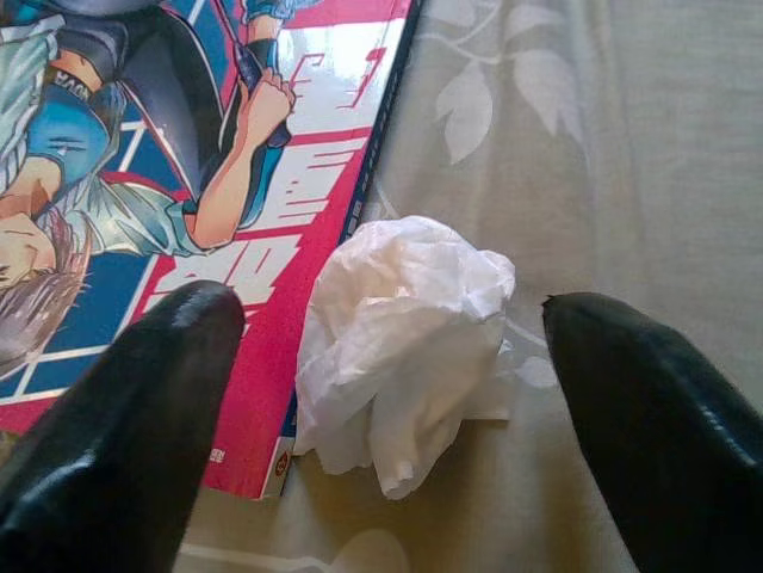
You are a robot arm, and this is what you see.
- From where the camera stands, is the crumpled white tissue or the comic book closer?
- the crumpled white tissue
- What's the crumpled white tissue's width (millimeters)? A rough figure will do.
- approximately 56 mm
